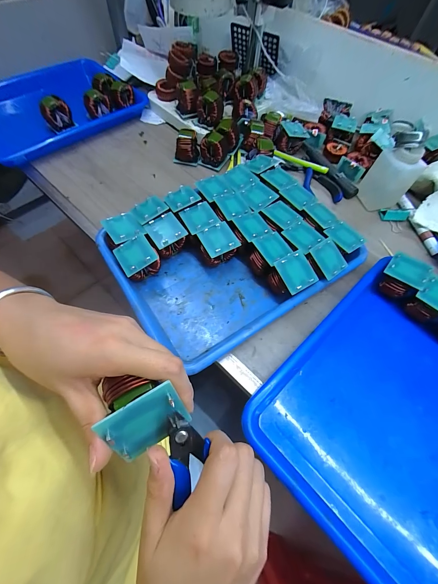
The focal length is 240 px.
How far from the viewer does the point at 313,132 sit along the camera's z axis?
50.6 centimetres

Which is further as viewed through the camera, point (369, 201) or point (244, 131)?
point (244, 131)

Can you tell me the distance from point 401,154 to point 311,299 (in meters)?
0.270

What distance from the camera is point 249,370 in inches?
11.44

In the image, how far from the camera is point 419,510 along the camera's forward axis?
23.3 cm

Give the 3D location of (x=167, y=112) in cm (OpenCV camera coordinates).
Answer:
(-11.1, -38.1, 52.3)

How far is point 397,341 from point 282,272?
0.179 metres

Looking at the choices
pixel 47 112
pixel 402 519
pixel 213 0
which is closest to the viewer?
pixel 402 519

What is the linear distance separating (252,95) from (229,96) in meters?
0.060

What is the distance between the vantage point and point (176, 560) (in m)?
0.123

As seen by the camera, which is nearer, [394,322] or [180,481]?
[180,481]

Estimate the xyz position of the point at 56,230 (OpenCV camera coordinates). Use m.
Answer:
(-0.908, -0.335, 1.326)

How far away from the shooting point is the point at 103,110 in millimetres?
502

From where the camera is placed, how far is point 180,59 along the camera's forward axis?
490 millimetres

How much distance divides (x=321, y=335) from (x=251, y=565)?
0.225 meters

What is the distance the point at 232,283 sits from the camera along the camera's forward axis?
1.137 feet

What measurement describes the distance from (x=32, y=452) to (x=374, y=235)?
52.2 cm

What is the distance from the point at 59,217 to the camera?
53.02 inches

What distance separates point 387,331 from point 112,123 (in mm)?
626

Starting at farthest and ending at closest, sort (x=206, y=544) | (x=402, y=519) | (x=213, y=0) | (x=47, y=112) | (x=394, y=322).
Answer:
(x=47, y=112), (x=213, y=0), (x=394, y=322), (x=402, y=519), (x=206, y=544)

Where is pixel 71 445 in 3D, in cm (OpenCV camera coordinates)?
(-11.9, 12.4, 18.7)

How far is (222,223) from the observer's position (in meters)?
0.338

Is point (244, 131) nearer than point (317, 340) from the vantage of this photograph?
No
